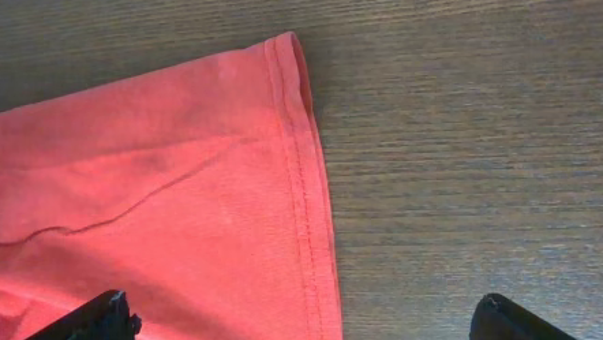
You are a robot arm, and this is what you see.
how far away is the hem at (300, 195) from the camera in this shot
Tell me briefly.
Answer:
It's 8.0 in away.
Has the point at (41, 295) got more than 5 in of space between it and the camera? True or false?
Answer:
True.
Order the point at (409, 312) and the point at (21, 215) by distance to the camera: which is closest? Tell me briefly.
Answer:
The point at (409, 312), I think.
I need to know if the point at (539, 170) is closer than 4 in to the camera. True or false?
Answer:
False.
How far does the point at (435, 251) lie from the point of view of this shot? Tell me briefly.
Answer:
Somewhere near 7.7 in.
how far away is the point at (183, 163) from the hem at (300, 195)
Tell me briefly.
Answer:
It's about 2.3 in.
